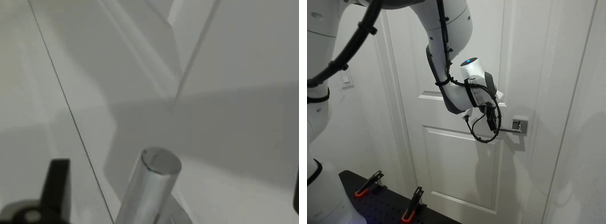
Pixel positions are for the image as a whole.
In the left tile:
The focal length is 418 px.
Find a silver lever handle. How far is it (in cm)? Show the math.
Pixel: (145, 201)
Endpoints: (126, 191), (162, 206)
Size in the image = √((162 − 126)² + (206 − 191)²) = 39 px
Actual size ≈ 1.8 cm
Distance from the camera = focal length × actual size ÷ size in the image = 418 × 1.8 ÷ 39 = 19.3 cm
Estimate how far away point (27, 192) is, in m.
0.370
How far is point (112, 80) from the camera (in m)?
0.389
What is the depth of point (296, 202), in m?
0.159
